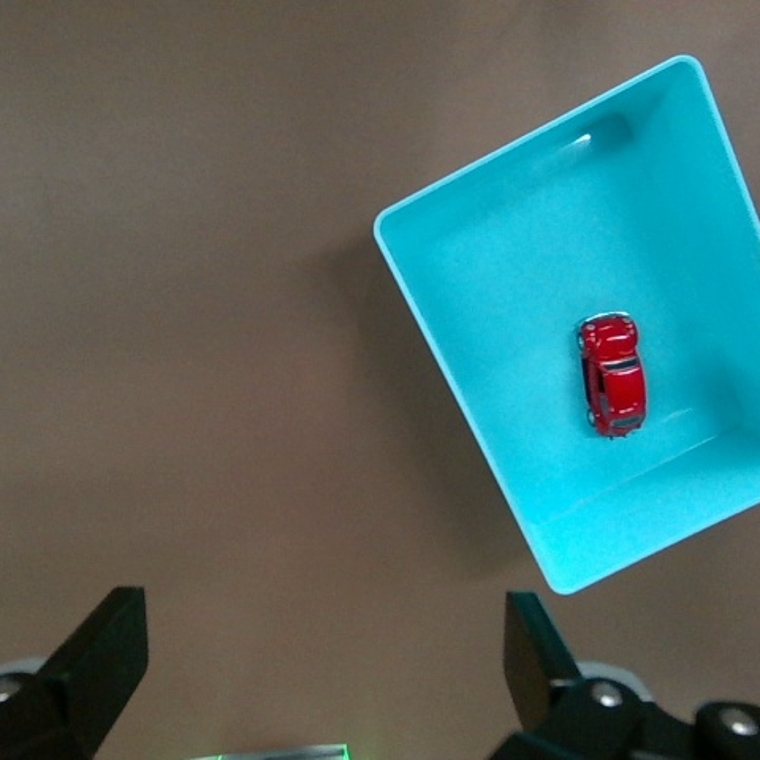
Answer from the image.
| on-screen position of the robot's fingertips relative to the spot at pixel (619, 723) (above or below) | Above. |
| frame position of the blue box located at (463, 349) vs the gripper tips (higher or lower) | Higher. |
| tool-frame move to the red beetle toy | Right 0.212m / up 0.027m / forward 0.343m. |
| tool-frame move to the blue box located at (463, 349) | Right 0.094m / up 0.046m / forward 0.373m. |
